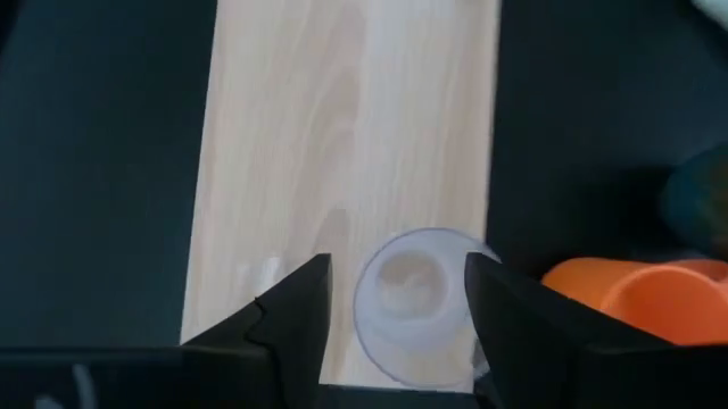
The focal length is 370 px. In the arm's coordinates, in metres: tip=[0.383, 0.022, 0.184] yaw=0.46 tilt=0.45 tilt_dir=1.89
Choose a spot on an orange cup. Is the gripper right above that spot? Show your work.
Orange cup: at (666, 297)
Spot straight below the gripper: (369, 257)
Error right in the image ≈ 0.195 m
Error up in the image ≈ -0.027 m
Image right, in the arm's axes = (cos(yaw), sin(yaw)) = (cos(0.46), sin(0.46)) = (0.896, 0.444)
Image up, in the arm's axes = (-sin(yaw), cos(yaw)) = (-0.444, 0.896)
Move = error right · image right + error up · image up = 0.195 · (0.896, 0.444) + (-0.027) · (-0.444, 0.896) = (0.187, 0.062) m
Target = tip + move = (0.383, 0.022) + (0.187, 0.062) = (0.570, 0.084) m
Length of the move = √(0.187² + 0.062²) = 0.197 m
Lined up (within 0.02 m)? 0.197 ≥ 0.02, so no
